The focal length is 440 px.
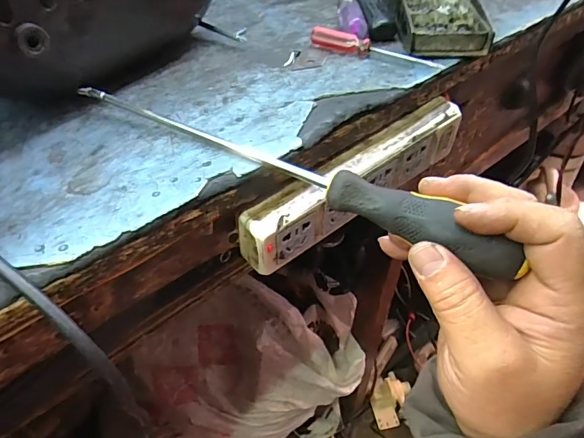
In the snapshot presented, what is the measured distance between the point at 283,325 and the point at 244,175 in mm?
508

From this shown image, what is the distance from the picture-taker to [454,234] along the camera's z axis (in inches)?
8.60

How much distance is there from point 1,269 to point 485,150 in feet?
1.841

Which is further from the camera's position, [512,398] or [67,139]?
[67,139]

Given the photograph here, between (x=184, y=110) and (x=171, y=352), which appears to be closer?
(x=184, y=110)

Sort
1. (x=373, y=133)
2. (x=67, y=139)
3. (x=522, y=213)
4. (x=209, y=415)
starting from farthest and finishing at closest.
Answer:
(x=209, y=415), (x=373, y=133), (x=67, y=139), (x=522, y=213)

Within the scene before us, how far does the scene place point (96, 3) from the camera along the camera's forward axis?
307mm

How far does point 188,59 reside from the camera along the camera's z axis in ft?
1.277

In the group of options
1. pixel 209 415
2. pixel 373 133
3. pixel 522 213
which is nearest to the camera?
pixel 522 213

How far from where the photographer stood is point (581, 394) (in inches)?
8.55

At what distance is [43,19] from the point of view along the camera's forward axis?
0.281 m

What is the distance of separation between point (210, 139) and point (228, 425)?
568mm

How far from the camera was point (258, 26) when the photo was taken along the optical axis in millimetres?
440

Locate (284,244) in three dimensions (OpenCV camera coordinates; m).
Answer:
(-0.005, 0.018, 0.305)

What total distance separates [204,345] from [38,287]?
1.788 feet

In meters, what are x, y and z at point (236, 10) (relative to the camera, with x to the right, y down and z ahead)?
(-0.059, -0.223, 0.472)

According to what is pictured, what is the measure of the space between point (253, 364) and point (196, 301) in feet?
1.084

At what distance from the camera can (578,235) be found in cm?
19.3

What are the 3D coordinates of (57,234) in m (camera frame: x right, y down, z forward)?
(-0.127, 0.008, 0.239)

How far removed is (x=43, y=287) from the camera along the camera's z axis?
0.220 metres

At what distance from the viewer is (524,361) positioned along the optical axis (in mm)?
204

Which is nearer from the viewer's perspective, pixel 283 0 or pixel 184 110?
pixel 184 110

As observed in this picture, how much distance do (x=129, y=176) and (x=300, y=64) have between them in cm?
18.3
